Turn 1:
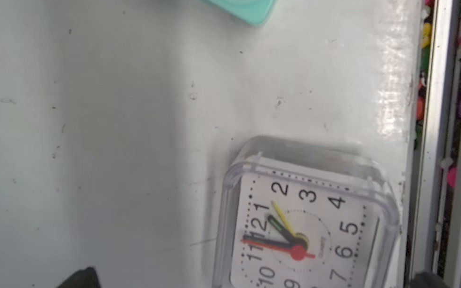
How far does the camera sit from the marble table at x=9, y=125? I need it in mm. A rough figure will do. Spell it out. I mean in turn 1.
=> one hundred fifty millimetres
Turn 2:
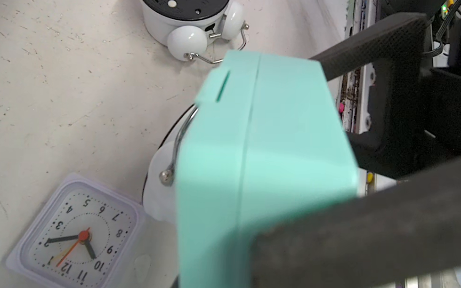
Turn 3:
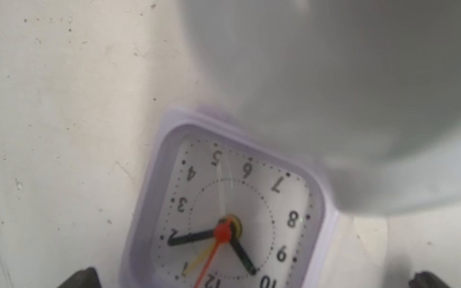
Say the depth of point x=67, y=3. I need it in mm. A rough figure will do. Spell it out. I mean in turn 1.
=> one hundred twenty-nine millimetres
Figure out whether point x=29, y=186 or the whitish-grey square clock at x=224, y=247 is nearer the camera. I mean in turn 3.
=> the whitish-grey square clock at x=224, y=247
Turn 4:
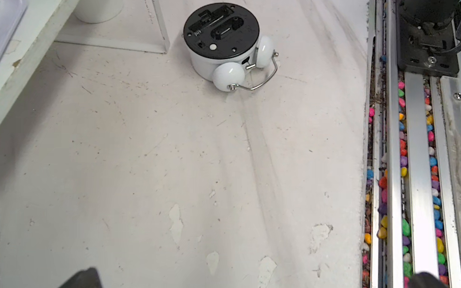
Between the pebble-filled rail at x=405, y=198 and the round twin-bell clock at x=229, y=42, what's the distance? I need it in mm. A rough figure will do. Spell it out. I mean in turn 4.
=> two hundred forty millimetres
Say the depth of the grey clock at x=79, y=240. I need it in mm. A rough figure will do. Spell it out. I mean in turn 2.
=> two hundred seventeen millimetres
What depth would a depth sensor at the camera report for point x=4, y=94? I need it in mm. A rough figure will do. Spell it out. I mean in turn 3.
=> one hundred eighty millimetres
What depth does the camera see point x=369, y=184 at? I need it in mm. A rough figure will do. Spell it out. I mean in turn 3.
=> one hundred six millimetres
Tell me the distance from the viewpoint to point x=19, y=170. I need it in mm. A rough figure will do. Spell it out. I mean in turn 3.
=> one hundred seventy-seven millimetres
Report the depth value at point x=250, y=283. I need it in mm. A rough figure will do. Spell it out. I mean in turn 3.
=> one hundred one millimetres
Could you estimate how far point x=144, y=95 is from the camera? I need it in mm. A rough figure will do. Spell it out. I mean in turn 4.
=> three hundred seventy-seven millimetres
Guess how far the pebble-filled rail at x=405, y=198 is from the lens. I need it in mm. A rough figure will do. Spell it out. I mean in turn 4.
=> three hundred ten millimetres
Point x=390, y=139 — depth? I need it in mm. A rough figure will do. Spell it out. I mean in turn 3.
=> one hundred three millimetres
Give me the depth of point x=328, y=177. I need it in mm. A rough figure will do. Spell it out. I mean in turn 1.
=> one hundred seventeen millimetres
